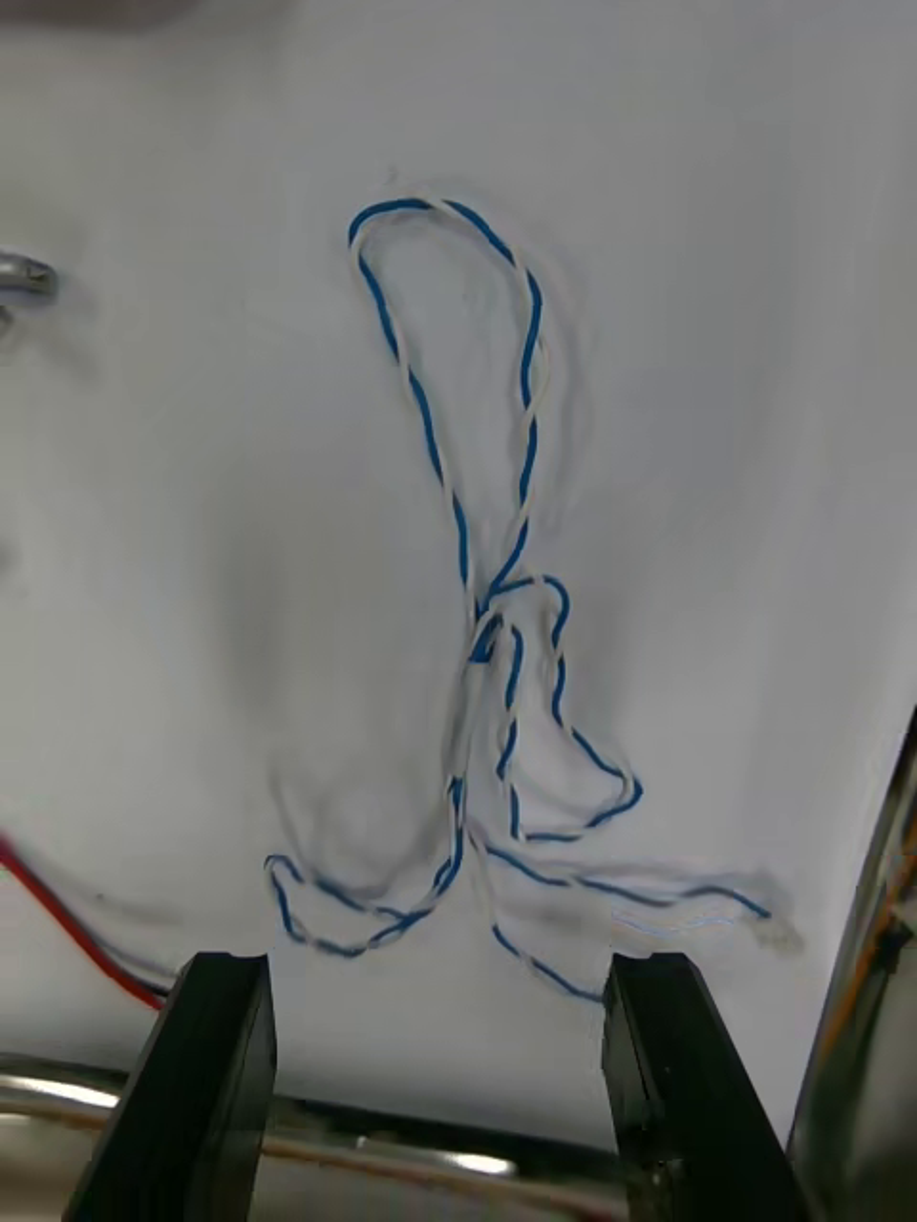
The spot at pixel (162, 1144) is seven centimetres above the table.
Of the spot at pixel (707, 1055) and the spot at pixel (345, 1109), the spot at pixel (707, 1055) is higher.
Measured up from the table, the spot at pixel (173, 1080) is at six centimetres.
